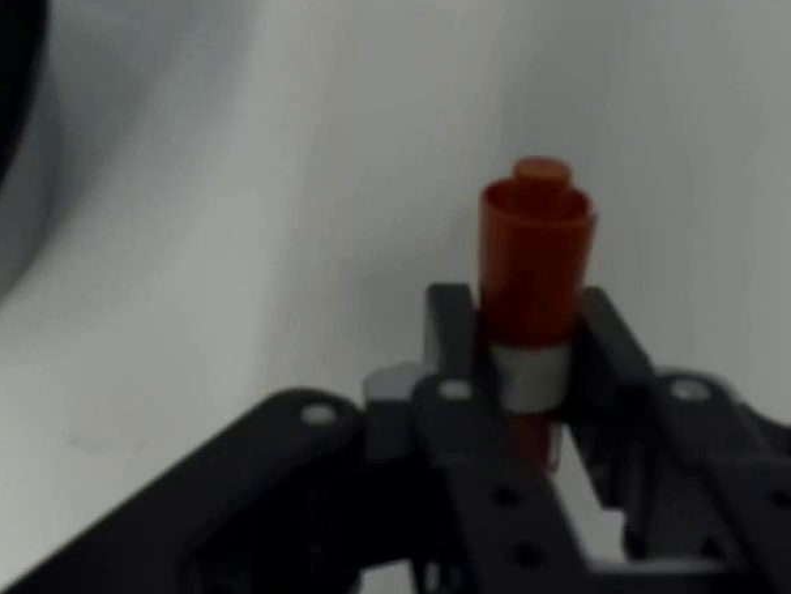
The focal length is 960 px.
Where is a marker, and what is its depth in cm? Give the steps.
Pixel: (537, 257)
Edge pixels: (480, 309), (577, 309)
Size in pixels = 577 − 480 = 97 px
True size ≈ 1.5 cm
Depth = focal length × true size / size in pixels = 960 × 1.5 / 97 = 14.8 cm
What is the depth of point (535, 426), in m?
0.16
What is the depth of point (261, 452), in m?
0.11
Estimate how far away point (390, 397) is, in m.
0.14
